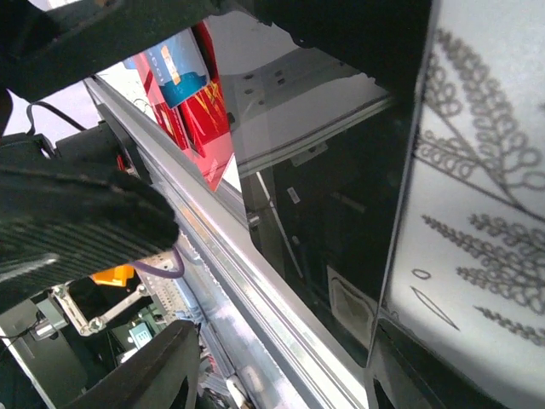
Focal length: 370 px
If you stretched a string from the point at (308, 243) straight to the point at (117, 26), how long would it be? Use meters.
around 0.063m
If you stretched a string from the point at (280, 139) straight to the point at (76, 360), how long would it be? Use meters.
around 1.159m
If you stretched a string from the point at (324, 18) straight to the point at (50, 146), how long would it be? Use meters.
around 0.429m
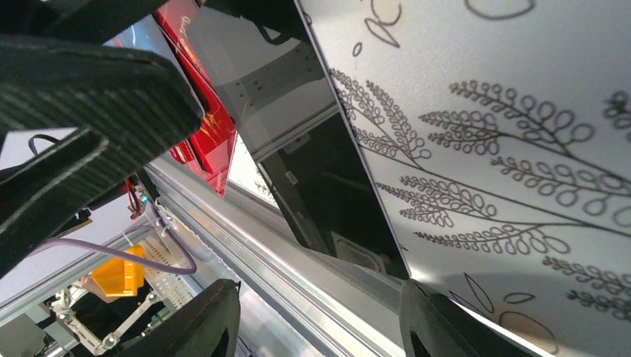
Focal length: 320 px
If you stretched a string from the point at (266, 277) straight to the point at (123, 109), how long would it be? Use meters.
around 0.158m
If you stretched a string from the point at (307, 75) straight to the point at (289, 102), how long would it be? Use meters.
around 0.012m
If you stretched a string from the point at (308, 278) straight to the point at (270, 106), how long would it be? Use meters.
around 0.083m
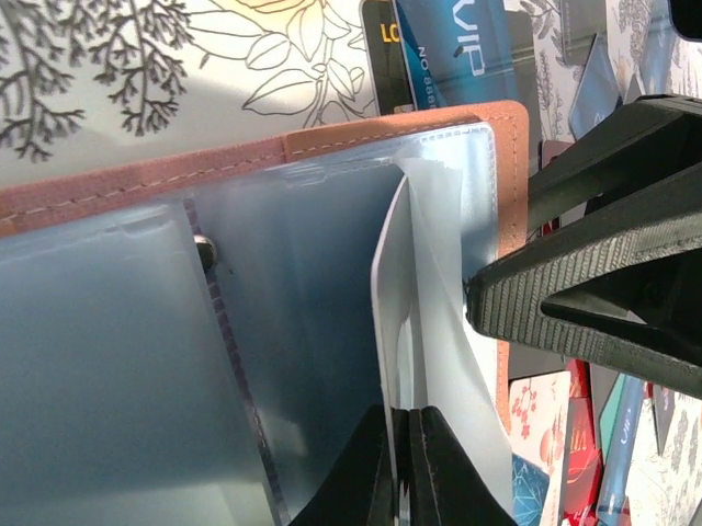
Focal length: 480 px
If you stretched a string from the point at (656, 52) straight to the point at (258, 218), how long would it be? Use meters.
around 0.304m
If you stretched a string from the point at (171, 433) straight to the point at (384, 174), how long would it be? Use meters.
around 0.063m
If you stretched a string from the point at (199, 78) straight to the point at (368, 382), how long would it be? Use meters.
around 0.069m
